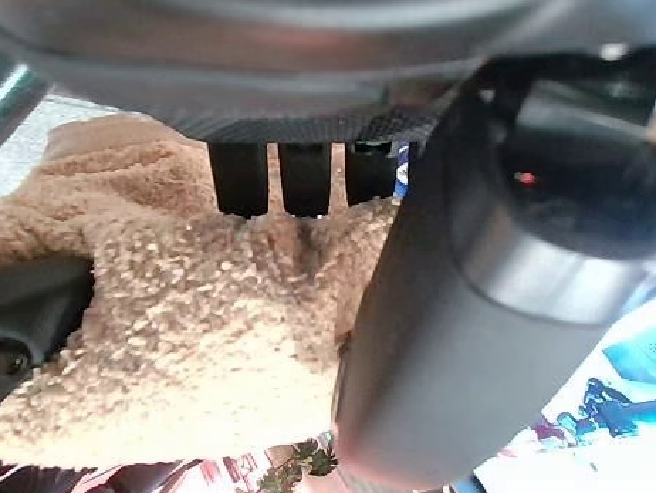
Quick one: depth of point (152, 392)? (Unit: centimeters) 9.6 cm.
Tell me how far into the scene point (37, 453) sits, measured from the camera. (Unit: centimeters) 10.4 cm, roughly.
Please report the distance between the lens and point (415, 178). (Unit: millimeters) I'd say 70 mm.
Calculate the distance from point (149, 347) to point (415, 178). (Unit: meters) That's roughly 0.068 m.
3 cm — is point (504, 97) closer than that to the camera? No
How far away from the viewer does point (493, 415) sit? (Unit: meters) I'd estimate 0.078 m.
